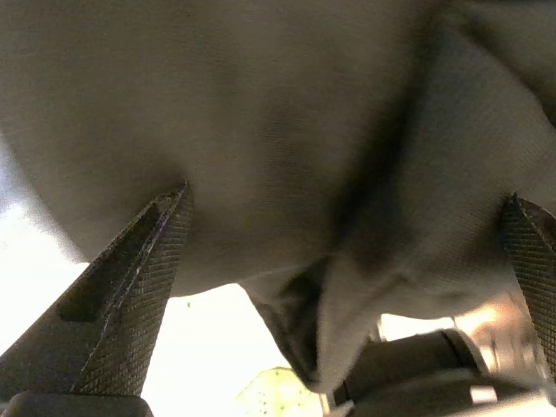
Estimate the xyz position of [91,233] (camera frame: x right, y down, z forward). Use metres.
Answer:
(-0.046, 0.006, 0.106)

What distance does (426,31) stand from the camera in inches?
4.55

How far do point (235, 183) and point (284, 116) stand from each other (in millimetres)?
27

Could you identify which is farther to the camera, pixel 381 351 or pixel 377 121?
pixel 381 351

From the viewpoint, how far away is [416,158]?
4.88 inches

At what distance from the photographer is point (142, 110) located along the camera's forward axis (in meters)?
0.11

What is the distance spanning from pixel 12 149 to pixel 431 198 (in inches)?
4.41

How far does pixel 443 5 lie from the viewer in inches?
4.32

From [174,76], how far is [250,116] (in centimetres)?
2.5

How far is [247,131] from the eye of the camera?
0.13m

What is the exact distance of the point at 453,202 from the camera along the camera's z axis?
0.392 ft

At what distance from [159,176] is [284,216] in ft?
0.15

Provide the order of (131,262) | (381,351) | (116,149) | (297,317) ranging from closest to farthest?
(131,262) < (116,149) < (297,317) < (381,351)

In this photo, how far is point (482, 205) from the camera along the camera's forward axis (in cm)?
11.9

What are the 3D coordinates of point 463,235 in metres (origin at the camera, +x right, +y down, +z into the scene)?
(0.057, 0.008, 0.121)

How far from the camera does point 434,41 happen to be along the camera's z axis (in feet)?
0.38

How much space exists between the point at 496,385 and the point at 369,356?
13.0cm

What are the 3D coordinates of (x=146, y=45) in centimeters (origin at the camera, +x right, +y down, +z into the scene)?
(-3.1, -3.8, 10.2)

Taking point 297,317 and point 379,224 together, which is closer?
point 379,224

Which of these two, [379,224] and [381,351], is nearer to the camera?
[379,224]

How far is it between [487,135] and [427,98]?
20mm

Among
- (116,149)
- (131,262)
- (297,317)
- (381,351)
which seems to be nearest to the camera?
(131,262)

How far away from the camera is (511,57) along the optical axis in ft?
0.38
